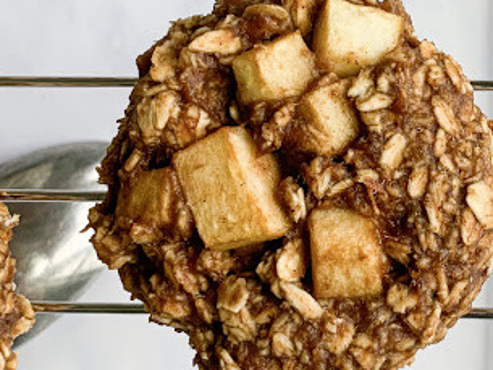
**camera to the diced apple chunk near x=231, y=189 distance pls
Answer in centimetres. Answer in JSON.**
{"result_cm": 27}

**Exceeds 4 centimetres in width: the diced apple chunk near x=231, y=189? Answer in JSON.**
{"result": false}

